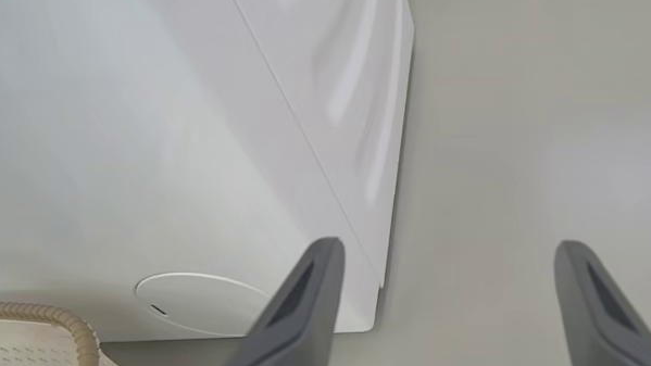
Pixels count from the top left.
depth of pixel (126, 242):
37 cm.
farther object (the round white cover at (200, 305) | pixel (521, 92)):
Pixel (521, 92).
depth offset pixel (637, 228) relative to pixel (267, 235):
9 cm.
true distance pixel (412, 24) to the round white cover at (200, 305):
48 cm.
